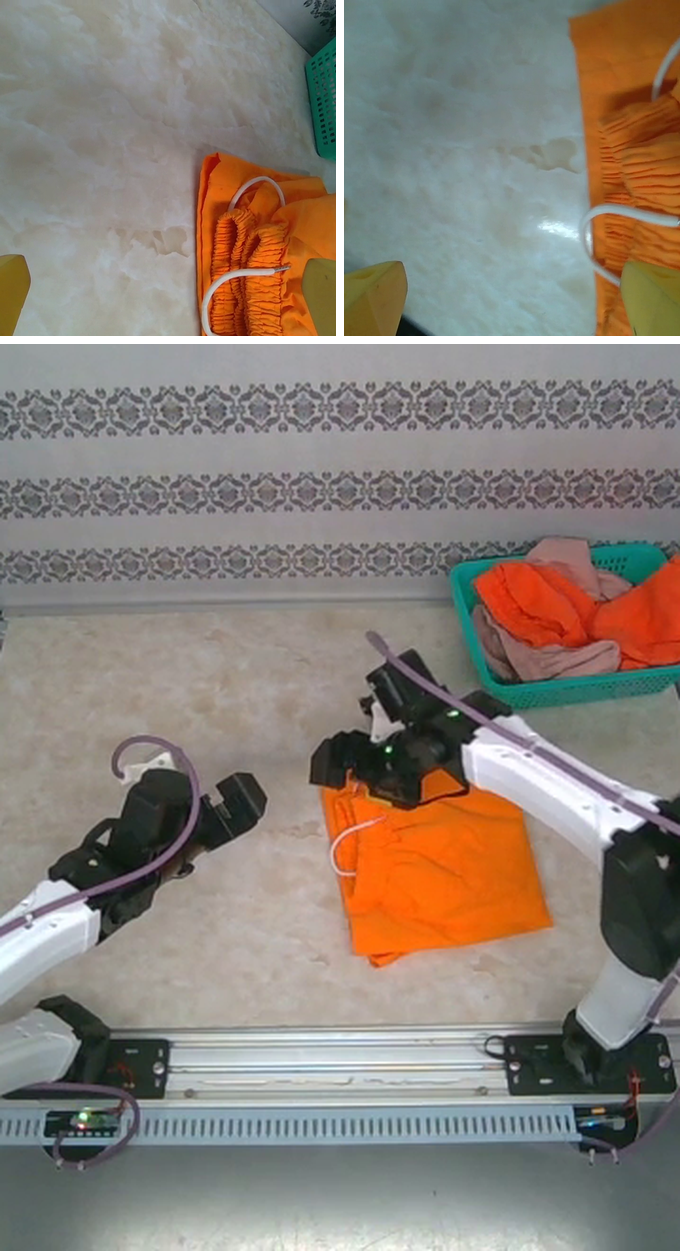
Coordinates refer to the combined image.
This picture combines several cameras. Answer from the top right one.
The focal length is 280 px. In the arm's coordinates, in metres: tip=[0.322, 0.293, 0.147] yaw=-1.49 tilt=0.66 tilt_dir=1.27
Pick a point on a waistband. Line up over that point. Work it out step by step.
Waistband: pixel (652, 175)
Going straight down, the gripper lands at: (612, 193)
Offset right in the image: about 0.028 m
Offset up in the image: about 0.023 m
Image right, in the arm's axes = (cos(yaw), sin(yaw)) = (cos(-1.49), sin(-1.49)) = (0.081, -0.997)
Image up, in the arm's axes = (-sin(yaw), cos(yaw)) = (0.997, 0.081)
Move = offset right * image right + offset up * image up = 0.028 * (0.081, -0.997) + 0.023 * (0.997, 0.081) = (0.025, -0.026) m
New position = tip + move = (0.322, 0.293) + (0.025, -0.026) = (0.347, 0.267) m
Distance to move = sqrt(0.025^2 + (-0.026)^2) = 0.036 m
Lined up already (within 0.02 m)? 0.036 >= 0.02, so no
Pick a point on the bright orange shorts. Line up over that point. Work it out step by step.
Bright orange shorts: pixel (659, 161)
Going straight down, the gripper lands at: (612, 193)
Offset right in the image: about 0.031 m
Offset up in the image: about 0.031 m
Image right, in the arm's axes = (cos(yaw), sin(yaw)) = (cos(-1.49), sin(-1.49)) = (0.081, -0.997)
Image up, in the arm's axes = (-sin(yaw), cos(yaw)) = (0.997, 0.081)
Move = offset right * image right + offset up * image up = 0.031 * (0.081, -0.997) + 0.031 * (0.997, 0.081) = (0.033, -0.028) m
New position = tip + move = (0.322, 0.293) + (0.033, -0.028) = (0.355, 0.265) m
Distance to move = sqrt(0.033^2 + (-0.028)^2) = 0.043 m
Lined up already (within 0.02 m)? 0.043 >= 0.02, so no
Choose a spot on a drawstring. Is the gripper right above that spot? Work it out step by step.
Drawstring: pixel (625, 214)
Going straight down, the gripper lands at: (612, 193)
Offset right in the image: about 0.014 m
Offset up in the image: about -0.005 m
Image right, in the arm's axes = (cos(yaw), sin(yaw)) = (cos(-1.49), sin(-1.49)) = (0.081, -0.997)
Image up, in the arm's axes = (-sin(yaw), cos(yaw)) = (0.997, 0.081)
Move = offset right * image right + offset up * image up = 0.014 * (0.081, -0.997) + (-0.005) * (0.997, 0.081) = (-0.004, -0.014) m
New position = tip + move = (0.322, 0.293) + (-0.004, -0.014) = (0.318, 0.279) m
Distance to move = sqrt((-0.004)^2 + (-0.014)^2) = 0.015 m
Lined up (within 0.02 m)? 0.015 < 0.02, so yes
